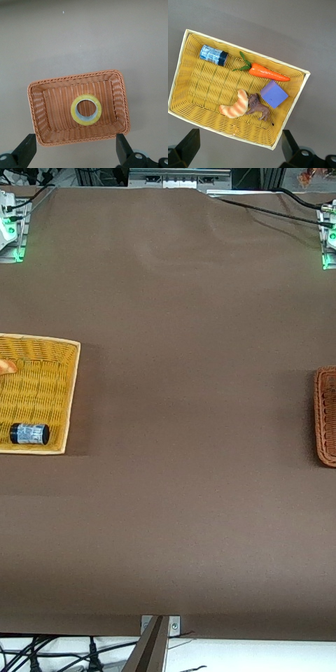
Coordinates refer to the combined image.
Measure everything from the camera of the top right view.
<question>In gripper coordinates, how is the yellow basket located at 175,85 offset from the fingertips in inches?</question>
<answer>9.0 left, 0.7 up and 11.1 forward</answer>
